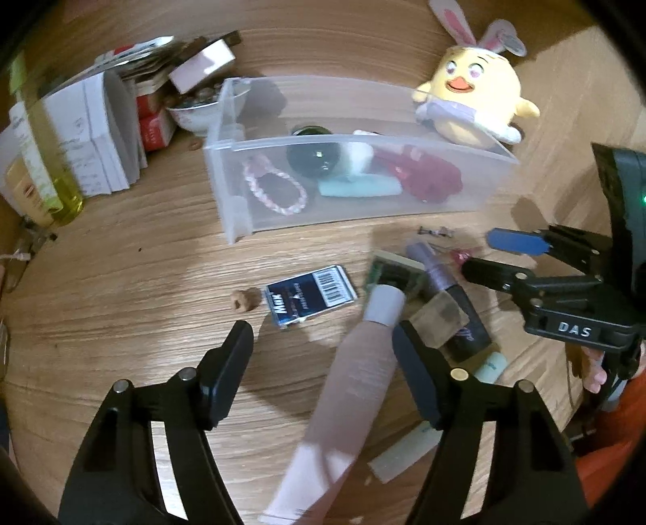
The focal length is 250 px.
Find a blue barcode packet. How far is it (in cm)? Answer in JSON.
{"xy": [311, 295], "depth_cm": 14.3}
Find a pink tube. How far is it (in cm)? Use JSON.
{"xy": [363, 376], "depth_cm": 11.2}
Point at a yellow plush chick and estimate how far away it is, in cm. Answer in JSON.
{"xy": [472, 105], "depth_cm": 24.1}
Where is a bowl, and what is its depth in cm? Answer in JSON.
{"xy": [202, 109], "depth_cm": 20.5}
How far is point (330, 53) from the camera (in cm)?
27.0
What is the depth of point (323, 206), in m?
0.17
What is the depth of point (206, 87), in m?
0.21
